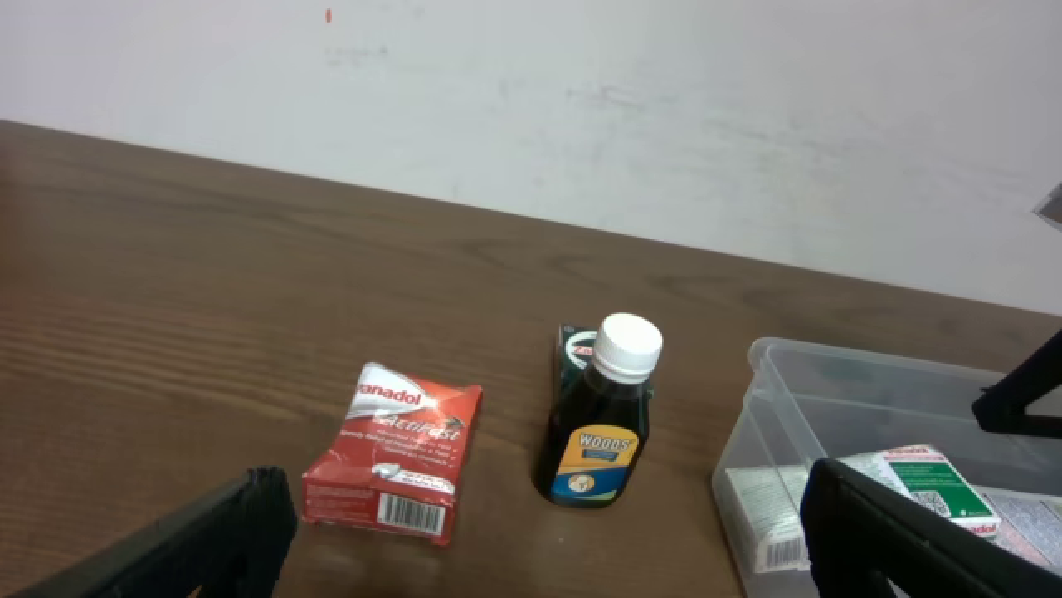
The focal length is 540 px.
the dark bottle aperture needed	1.8 inches
object width the white cap	1.1 inches
the white cap range from camera	9.6 inches
